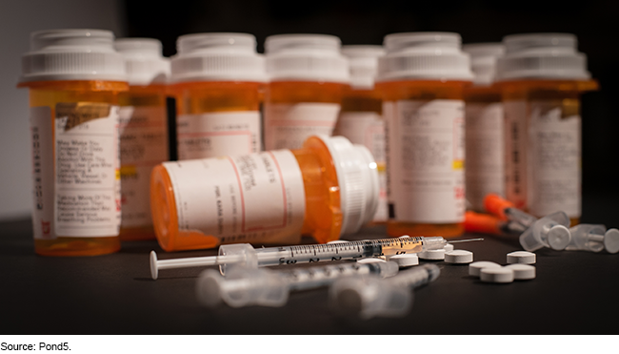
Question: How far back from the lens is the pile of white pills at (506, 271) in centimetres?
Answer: 29.4

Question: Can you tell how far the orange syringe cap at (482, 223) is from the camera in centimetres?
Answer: 40.6

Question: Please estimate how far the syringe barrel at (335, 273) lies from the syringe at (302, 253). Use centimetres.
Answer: 3.3

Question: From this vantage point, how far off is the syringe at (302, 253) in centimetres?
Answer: 31.7

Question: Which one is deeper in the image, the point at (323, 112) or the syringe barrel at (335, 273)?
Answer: point at (323, 112)

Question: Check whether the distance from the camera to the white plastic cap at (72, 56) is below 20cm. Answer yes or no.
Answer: No.

